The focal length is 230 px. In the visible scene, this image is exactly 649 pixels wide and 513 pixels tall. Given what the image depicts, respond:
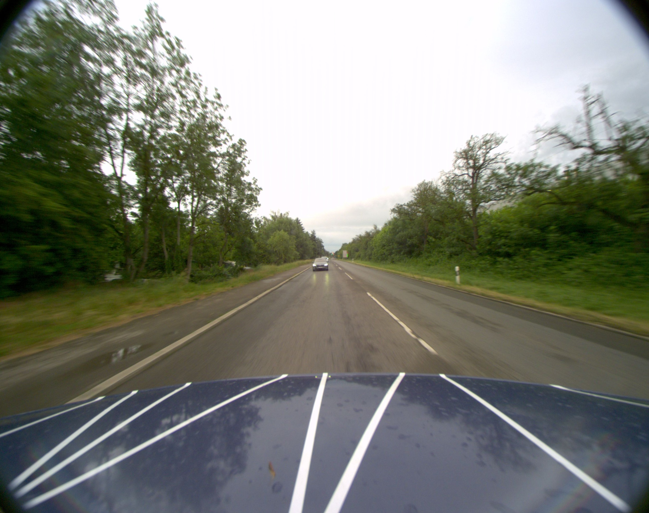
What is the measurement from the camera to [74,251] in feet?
22.7

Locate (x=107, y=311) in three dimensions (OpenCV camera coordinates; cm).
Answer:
(-559, 135, 583)

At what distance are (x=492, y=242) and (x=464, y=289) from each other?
6.95 metres

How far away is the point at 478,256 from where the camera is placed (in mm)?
17359

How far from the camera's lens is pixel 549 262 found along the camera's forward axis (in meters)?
11.4

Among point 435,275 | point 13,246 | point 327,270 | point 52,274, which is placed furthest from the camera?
point 327,270

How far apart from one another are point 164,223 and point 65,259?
17225 mm

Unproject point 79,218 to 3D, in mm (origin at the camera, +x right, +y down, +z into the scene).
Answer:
(-7682, -1277, 7124)

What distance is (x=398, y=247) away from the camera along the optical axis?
3356cm

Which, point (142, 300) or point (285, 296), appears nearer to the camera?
point (142, 300)

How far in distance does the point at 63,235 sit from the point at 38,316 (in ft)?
8.73

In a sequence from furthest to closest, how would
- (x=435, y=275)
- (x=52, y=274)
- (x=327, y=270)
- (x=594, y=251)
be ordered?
(x=327, y=270) > (x=435, y=275) > (x=594, y=251) > (x=52, y=274)

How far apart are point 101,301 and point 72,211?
313cm

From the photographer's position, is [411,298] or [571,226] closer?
[411,298]

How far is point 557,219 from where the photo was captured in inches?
459

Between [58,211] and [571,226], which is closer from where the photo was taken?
[58,211]

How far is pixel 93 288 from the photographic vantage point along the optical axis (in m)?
10.7

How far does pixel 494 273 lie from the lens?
46.0 feet

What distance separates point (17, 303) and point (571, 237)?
70.1ft

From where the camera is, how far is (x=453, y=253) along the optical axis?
892 inches

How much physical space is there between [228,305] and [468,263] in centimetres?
1625

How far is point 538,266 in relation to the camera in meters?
11.1

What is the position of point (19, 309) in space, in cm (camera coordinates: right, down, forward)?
(-747, 124, 556)
